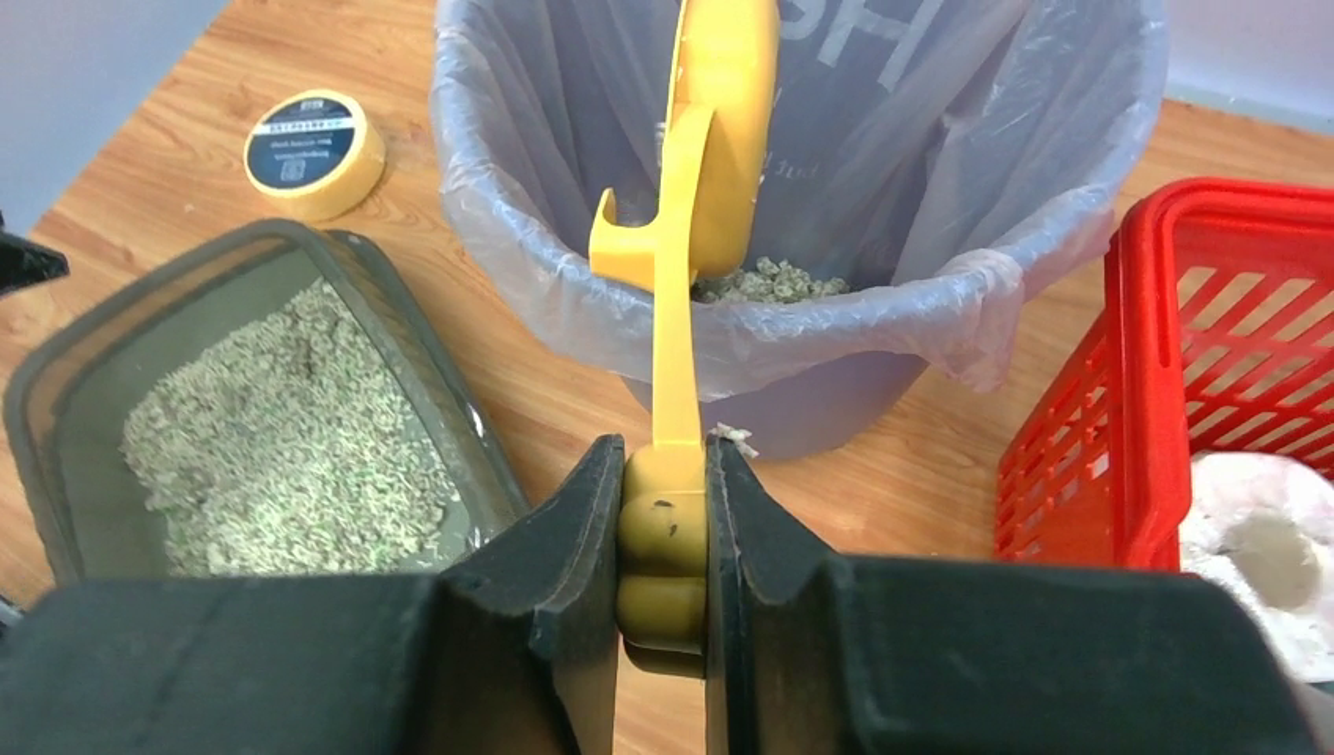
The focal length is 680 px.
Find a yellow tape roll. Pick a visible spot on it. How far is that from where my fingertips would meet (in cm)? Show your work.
Where the fingertips would meet: pixel (657, 453), depth ≈ 14.9 cm
Yellow tape roll: pixel (312, 142), depth ≈ 54.9 cm
Ahead = object depth - fingertip depth = 54.9 - 14.9 = 40.0 cm
Right of the fingertips ≈ -28.4 cm
Down from the fingertips ≈ -20.7 cm
Total distance = √(ahead² + right² + down²) = √(40.0² + (-28.4)² + (-20.7)²) = 53.2 cm
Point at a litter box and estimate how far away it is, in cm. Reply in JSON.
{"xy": [85, 378], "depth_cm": 45.7}
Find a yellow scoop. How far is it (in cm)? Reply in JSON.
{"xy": [688, 244], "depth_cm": 17.4}
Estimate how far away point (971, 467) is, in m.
0.434
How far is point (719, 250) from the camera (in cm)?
20.2
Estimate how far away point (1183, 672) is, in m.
0.031
